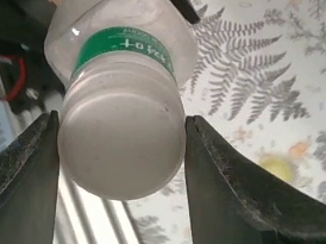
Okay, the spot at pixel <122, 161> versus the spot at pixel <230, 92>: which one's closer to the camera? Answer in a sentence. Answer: The spot at pixel <122, 161> is closest.
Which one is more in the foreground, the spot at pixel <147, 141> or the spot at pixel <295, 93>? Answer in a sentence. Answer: That's the spot at pixel <147, 141>.
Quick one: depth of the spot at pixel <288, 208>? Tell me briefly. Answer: About 78 mm from the camera.
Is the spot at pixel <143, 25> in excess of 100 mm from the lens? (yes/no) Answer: yes
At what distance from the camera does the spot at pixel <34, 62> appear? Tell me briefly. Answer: 542 mm from the camera.
